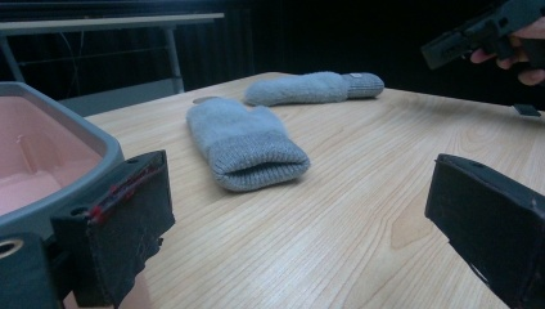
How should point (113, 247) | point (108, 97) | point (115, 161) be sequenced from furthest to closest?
point (108, 97)
point (115, 161)
point (113, 247)

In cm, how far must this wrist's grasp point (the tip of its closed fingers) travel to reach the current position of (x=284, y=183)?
13.4

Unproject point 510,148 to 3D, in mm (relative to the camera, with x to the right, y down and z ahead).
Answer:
(245, -6, 284)

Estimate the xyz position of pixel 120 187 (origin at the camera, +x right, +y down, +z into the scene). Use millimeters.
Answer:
(-38, 8, 68)

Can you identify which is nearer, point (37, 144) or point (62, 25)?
point (37, 144)

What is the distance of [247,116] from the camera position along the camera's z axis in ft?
1.076

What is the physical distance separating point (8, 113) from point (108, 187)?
0.275m

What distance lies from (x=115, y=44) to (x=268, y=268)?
1.753m

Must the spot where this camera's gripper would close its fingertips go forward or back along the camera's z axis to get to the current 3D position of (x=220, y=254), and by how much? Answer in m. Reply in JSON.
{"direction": "forward", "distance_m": 0.062}

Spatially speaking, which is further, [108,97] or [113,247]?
[108,97]

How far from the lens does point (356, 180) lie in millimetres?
245

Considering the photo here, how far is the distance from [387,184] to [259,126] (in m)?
0.136

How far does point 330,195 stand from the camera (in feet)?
0.745

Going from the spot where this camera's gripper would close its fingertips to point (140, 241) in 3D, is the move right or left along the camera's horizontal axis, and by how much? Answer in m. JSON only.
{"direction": "left", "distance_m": 0.046}

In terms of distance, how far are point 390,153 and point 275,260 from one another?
0.179 meters

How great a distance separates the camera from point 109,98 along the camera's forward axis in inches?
61.38

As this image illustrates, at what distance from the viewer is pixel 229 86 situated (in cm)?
59.7

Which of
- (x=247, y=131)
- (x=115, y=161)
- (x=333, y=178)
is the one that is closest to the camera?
(x=115, y=161)

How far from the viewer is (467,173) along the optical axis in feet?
0.256

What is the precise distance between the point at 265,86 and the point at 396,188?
27.4 centimetres

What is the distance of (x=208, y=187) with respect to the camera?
0.245 m

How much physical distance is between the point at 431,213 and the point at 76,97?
1883 millimetres

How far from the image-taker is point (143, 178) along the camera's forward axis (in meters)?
0.078

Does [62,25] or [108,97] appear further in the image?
[108,97]

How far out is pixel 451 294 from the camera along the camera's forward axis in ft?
0.473

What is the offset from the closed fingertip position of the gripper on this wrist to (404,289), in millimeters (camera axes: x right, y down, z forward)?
(61, 64, 34)

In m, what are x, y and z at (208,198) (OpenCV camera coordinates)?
(-0.052, 0.036, 0.229)
